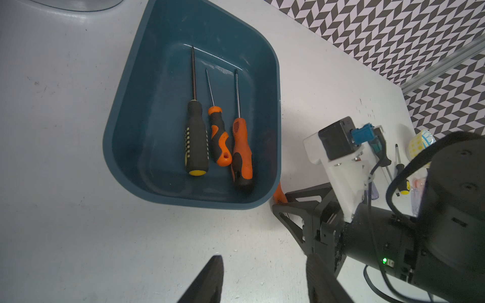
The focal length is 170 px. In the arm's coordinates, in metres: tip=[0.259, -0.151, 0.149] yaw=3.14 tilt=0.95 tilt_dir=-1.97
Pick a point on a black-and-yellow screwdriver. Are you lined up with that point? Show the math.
Black-and-yellow screwdriver: at (196, 142)
Going straight down, the gripper lands at: (202, 243)
Gap right in the image: about -0.026 m
Gap up in the image: about 0.107 m
Image right, in the arm's axes = (cos(yaw), sin(yaw)) = (cos(3.14), sin(3.14)) = (-1.000, 0.002)
Image up, in the arm's axes = (-sin(yaw), cos(yaw)) = (-0.002, -1.000)
Move = gap right * image right + gap up * image up = -0.026 * (-1.000, 0.002) + 0.107 * (-0.002, -1.000) = (0.026, -0.107) m
Goal = tip + move = (0.259, -0.151) + (0.026, -0.107) = (0.285, -0.258) m
Length of the move = sqrt(0.026^2 + (-0.107)^2) = 0.110 m
Lined up (within 0.02 m)? 0.110 >= 0.02, so no
